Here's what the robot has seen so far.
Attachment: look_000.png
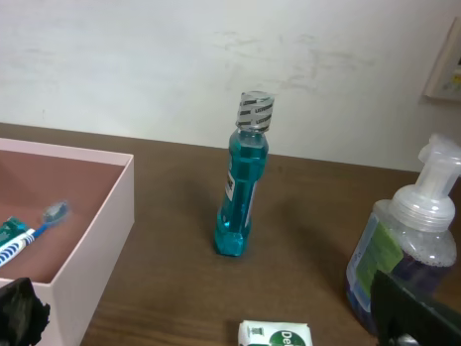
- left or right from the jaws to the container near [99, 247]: Left.
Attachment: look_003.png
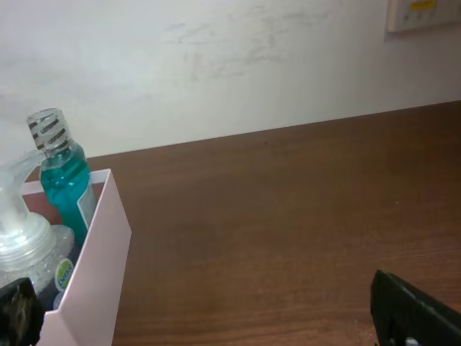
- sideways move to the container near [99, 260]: 0.081 m left.
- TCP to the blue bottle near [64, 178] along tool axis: 0.188 m.
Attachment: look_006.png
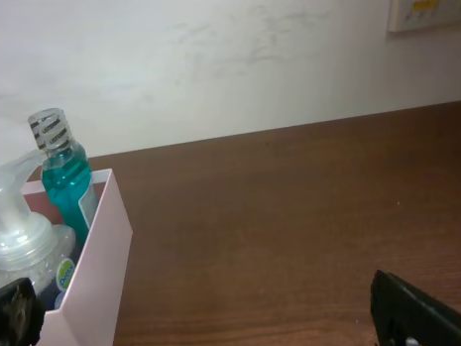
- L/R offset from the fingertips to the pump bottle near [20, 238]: 0.115 m left.
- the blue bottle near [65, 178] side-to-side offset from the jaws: 0.113 m left.
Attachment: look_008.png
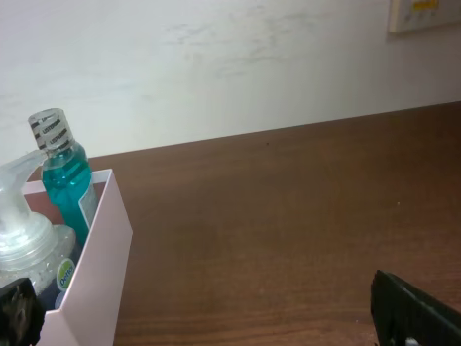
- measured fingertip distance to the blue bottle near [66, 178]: 0.225 m.
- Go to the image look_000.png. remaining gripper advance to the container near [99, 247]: 0.151 m.
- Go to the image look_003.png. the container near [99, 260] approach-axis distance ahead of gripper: 0.156 m.
